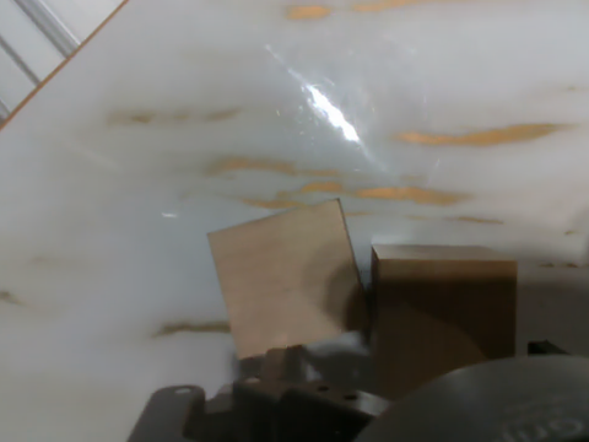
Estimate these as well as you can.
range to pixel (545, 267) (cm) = 24
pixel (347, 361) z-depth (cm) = 25
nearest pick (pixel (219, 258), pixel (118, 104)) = pixel (219, 258)
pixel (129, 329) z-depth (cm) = 26
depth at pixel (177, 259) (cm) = 26
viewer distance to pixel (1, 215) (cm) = 26
